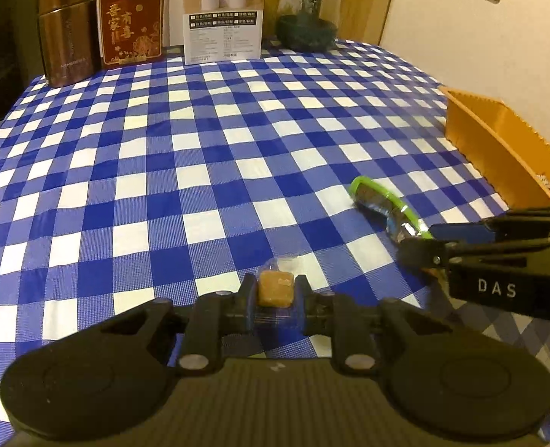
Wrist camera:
Operator: Depth estimate for the surface at (348,46), please. Use meters.
Robot: 0.566 metres or so.
Operator: Give me the range from the camera to the surface at (425,326). Use meters.
Robot: I'd say 0.075 metres.
Operator: 0.09 metres: is the surface at (127,174) farther than that from the camera? Yes or no?
Robot: yes
Operator: So how far away from us is the surface at (171,429) in this picture, in meters?
Robot: I'd say 0.040 metres.
